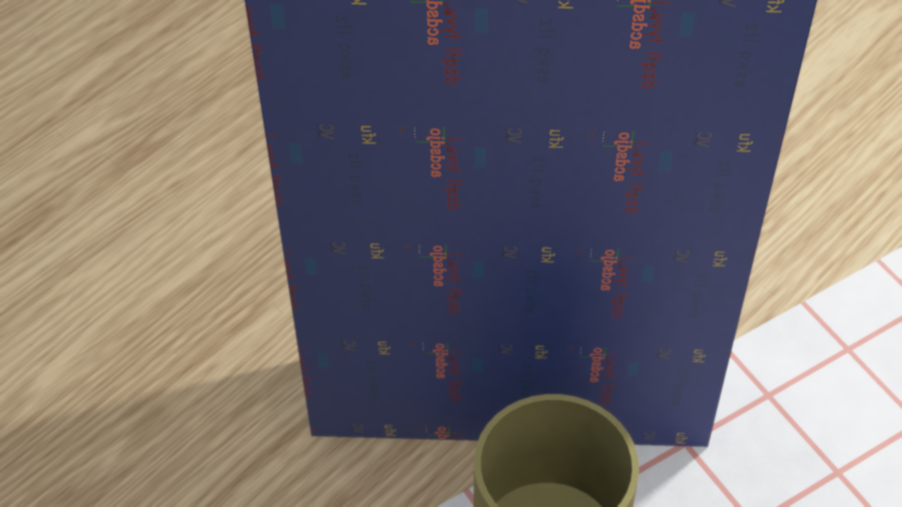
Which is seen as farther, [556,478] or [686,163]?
[556,478]

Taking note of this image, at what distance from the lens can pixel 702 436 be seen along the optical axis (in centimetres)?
75.0

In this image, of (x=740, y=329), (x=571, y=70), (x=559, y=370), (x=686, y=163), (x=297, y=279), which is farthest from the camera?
(x=740, y=329)

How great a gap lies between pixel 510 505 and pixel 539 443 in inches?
1.64

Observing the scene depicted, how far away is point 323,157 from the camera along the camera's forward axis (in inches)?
23.49

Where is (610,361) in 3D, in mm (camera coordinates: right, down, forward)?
(74, 50, 702)

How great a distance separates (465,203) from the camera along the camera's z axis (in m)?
0.616

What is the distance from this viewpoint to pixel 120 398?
78.3cm

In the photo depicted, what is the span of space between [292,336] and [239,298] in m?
0.040

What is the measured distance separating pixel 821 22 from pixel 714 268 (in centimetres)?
36.5

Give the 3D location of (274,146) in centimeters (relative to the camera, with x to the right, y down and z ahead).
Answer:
(-6.9, -4.2, 59.2)

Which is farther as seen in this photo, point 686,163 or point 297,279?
point 297,279

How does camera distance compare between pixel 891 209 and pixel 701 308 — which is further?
pixel 891 209

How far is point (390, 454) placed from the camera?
0.761 m

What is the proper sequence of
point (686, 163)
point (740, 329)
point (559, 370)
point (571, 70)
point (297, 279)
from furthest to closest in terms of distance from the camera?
point (740, 329)
point (559, 370)
point (297, 279)
point (686, 163)
point (571, 70)

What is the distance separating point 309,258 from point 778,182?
1.106ft

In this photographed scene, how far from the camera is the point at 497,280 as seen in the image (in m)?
0.656

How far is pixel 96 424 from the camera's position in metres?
0.773

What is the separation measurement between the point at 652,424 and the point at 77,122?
15.56 inches

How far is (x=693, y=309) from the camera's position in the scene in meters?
0.667

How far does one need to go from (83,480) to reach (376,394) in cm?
15.5

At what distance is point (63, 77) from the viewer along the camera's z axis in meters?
0.928

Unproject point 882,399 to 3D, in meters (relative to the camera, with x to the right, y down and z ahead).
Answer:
(0.222, 0.075, 0.776)
